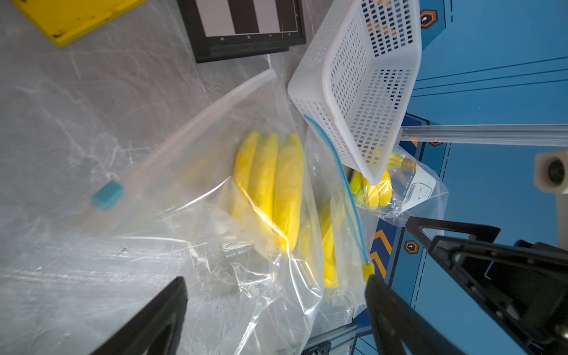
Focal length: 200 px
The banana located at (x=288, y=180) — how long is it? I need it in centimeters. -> 14.4
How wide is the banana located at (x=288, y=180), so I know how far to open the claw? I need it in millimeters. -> 34
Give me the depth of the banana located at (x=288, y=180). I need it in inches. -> 9.7
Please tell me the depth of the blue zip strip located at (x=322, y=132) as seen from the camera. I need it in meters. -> 0.336
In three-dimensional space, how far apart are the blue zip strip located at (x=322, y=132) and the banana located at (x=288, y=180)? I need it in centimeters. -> 13.2
